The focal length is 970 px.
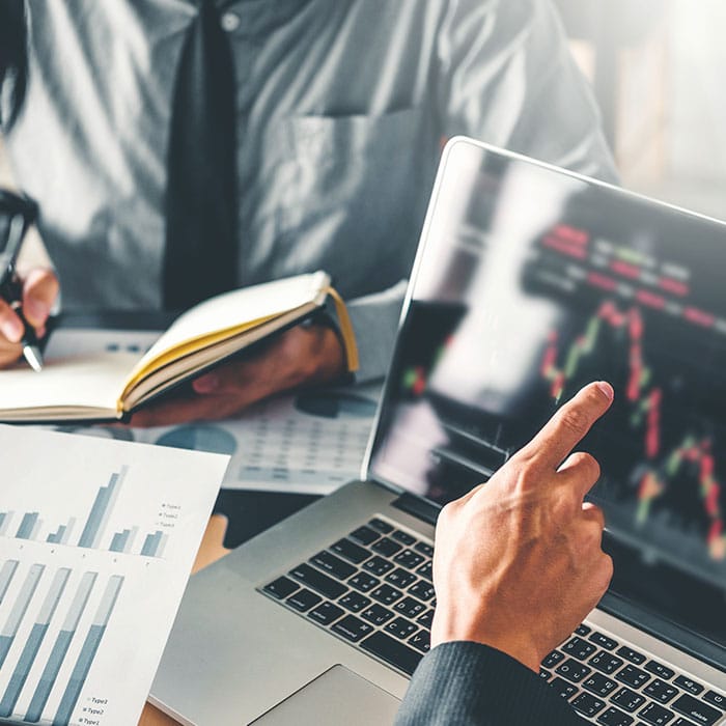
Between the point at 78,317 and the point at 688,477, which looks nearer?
the point at 688,477

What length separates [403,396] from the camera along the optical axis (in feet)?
2.70

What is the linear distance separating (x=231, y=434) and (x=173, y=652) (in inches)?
11.7

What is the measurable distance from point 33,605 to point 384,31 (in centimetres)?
89

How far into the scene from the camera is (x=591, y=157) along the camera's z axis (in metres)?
1.18

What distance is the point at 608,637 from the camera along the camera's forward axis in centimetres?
69

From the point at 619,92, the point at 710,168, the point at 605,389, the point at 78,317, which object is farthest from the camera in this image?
the point at 710,168

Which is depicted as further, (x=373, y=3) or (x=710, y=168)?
(x=710, y=168)

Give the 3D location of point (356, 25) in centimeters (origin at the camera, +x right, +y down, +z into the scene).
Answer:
(-1, -43, 125)

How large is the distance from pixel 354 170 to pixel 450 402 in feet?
1.91

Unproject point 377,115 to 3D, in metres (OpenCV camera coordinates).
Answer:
(0.02, -0.32, 1.28)

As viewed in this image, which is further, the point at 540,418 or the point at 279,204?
the point at 279,204

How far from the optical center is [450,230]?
0.79m

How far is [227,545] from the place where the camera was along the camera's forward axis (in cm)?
80

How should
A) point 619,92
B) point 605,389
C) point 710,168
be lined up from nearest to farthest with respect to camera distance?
point 605,389
point 619,92
point 710,168

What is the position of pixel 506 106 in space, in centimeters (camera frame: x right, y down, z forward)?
(18, -32, 121)

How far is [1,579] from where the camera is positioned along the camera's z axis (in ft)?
2.15

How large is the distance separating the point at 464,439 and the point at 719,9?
2653 mm

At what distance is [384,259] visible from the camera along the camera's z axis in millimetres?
1344

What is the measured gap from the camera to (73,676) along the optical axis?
0.60m

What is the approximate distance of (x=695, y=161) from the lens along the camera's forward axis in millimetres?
3066

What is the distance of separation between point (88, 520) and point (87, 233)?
712mm

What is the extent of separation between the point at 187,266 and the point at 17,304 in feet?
0.89
